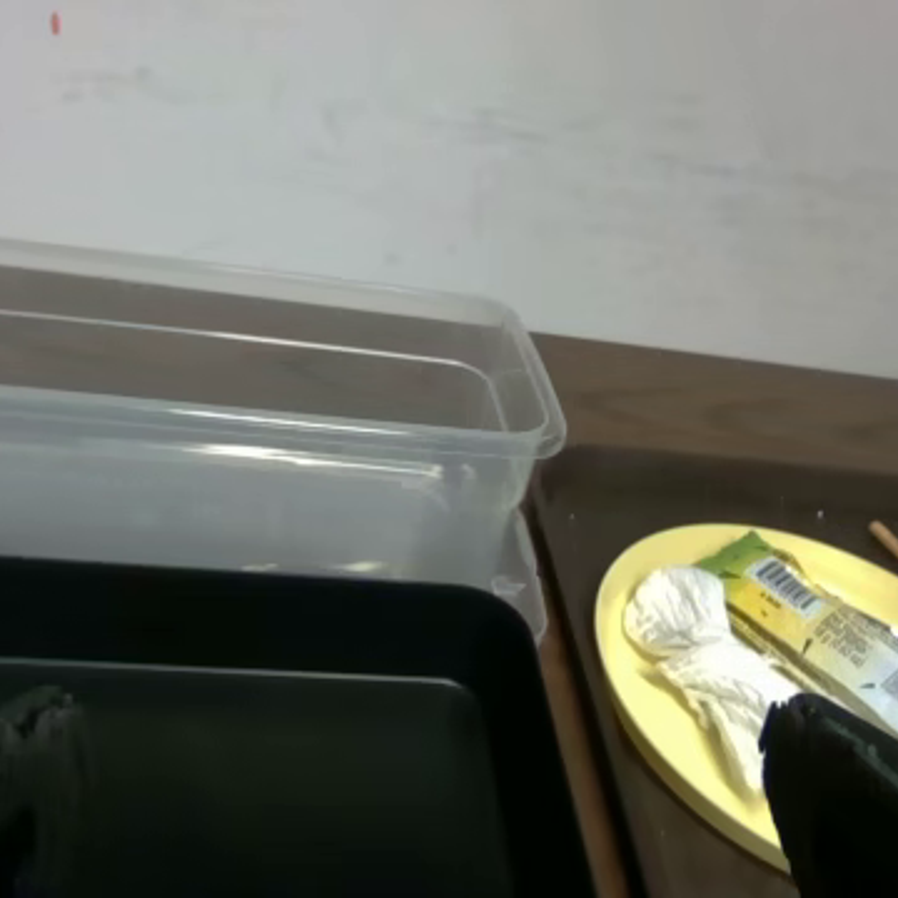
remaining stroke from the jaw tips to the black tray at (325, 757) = 128 millimeters
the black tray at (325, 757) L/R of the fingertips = left
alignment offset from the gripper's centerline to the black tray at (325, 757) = 34 millimeters left and 139 millimeters down
